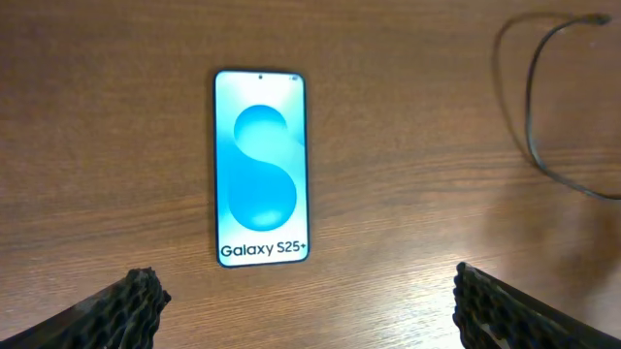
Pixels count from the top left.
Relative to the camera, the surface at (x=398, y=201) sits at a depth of 296 mm.
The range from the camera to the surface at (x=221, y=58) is 261 mm.
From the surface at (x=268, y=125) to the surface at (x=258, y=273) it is 124 mm.
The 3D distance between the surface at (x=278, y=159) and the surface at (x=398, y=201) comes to 120 mm.
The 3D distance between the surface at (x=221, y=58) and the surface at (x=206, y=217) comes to 132 mm.
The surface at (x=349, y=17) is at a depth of 290 mm.
